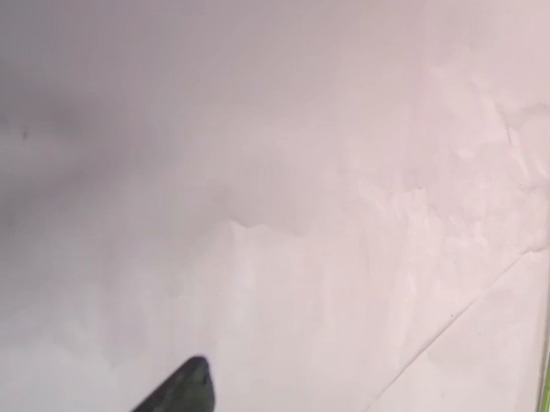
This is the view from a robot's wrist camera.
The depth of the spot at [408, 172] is 210mm.
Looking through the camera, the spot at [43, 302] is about 182mm away.
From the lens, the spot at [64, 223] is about 178mm away.
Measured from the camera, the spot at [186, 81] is 177mm away.
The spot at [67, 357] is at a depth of 187mm.
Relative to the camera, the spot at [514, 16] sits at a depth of 211mm.
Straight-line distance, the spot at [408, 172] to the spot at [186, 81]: 101mm.
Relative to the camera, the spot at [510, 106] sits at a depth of 221mm.
